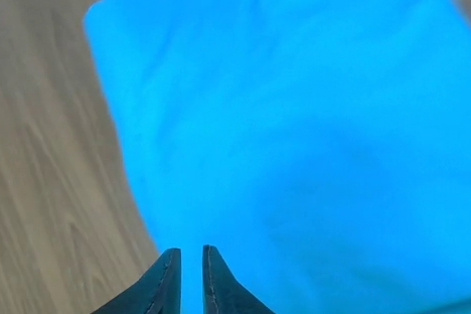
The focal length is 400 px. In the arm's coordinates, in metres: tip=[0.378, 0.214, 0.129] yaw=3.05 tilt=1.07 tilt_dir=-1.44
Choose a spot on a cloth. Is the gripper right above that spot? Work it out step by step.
Cloth: pixel (320, 124)
Spot straight below the gripper: (257, 259)
Gap right in the picture ≈ 0.041 m
Gap up in the picture ≈ 0.074 m
Picture right, in the arm's axes = (cos(yaw), sin(yaw)) = (cos(3.05), sin(3.05)) = (-0.996, 0.091)
Picture up, in the arm's axes = (-sin(yaw), cos(yaw)) = (-0.091, -0.996)
Move = gap right × picture right + gap up × picture up = 0.041 × (-0.996, 0.091) + 0.074 × (-0.091, -0.996) = (-0.048, -0.070) m
New position = tip + move = (0.378, 0.214) + (-0.048, -0.070) = (0.330, 0.144) m
Length of the move = √((-0.048)² + (-0.070)²) = 0.085 m
Lined up (within 0.02 m)? 0.085 ≥ 0.02, so no
